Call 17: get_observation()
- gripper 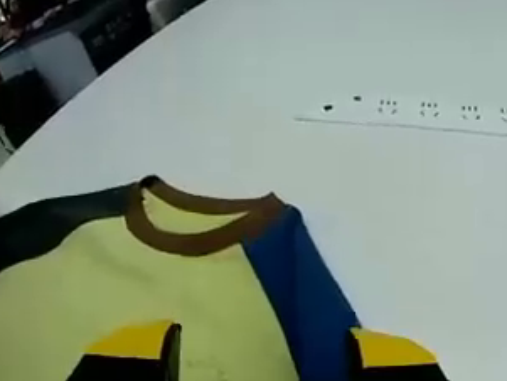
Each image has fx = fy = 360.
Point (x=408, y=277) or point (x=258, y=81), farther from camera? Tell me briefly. Farther: point (x=258, y=81)
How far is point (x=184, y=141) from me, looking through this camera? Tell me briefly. Its depth is about 36.9 centimeters.
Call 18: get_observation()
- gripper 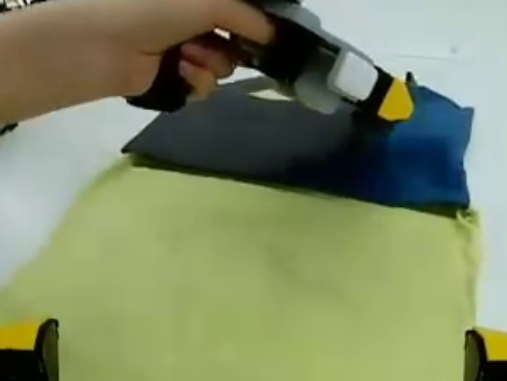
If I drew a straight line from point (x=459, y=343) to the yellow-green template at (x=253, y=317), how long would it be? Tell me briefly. ~12.7 centimeters
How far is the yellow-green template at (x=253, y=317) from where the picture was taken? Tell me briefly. I'd estimate 21.4 centimeters.
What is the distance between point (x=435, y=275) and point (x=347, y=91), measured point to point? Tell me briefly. Estimated: 12.9 centimeters.
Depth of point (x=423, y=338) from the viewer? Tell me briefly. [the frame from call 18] It's roughly 17.7 centimeters from the lens.
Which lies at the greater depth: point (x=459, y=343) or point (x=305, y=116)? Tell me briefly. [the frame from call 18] That's point (x=305, y=116).
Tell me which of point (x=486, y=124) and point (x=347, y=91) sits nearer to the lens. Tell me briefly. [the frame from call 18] Going with point (x=347, y=91).
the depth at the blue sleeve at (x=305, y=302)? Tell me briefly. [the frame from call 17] I'd say 19.5 centimeters.
